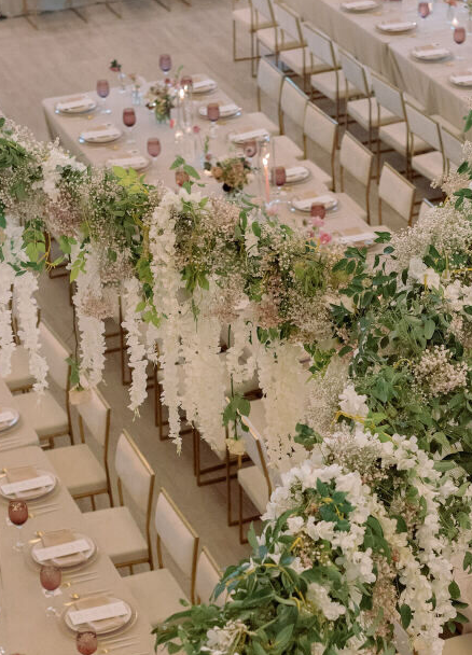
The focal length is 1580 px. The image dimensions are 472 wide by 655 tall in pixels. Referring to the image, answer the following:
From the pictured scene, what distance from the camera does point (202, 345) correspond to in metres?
5.74

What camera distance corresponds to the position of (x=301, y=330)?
211 inches

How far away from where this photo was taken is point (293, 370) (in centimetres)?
563

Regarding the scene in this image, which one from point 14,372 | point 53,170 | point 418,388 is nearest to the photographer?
point 418,388

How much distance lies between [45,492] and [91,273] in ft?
5.95

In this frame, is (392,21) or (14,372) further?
(392,21)

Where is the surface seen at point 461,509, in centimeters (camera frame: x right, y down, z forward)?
(65, 52, 451)

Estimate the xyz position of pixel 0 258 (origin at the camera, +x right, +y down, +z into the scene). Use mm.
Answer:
(-901, -266, 6129)

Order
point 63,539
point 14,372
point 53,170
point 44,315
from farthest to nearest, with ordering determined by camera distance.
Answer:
point 44,315
point 14,372
point 63,539
point 53,170

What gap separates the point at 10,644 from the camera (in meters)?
6.36

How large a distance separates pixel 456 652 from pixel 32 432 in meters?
2.38

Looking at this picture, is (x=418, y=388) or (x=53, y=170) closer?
(x=418, y=388)

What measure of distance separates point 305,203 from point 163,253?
14.3ft

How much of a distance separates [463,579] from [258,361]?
1765 millimetres

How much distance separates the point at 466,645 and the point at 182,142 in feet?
15.1

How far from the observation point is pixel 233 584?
12.7ft

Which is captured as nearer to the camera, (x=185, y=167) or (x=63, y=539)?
(x=185, y=167)

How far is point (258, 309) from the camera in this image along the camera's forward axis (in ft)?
17.7

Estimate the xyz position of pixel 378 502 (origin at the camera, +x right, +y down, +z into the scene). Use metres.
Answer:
(0.37, 0.45, 4.08)

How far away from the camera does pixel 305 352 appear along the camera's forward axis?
5553mm

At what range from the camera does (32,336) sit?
657 centimetres

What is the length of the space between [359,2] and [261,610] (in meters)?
9.80

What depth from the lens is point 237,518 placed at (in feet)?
28.7
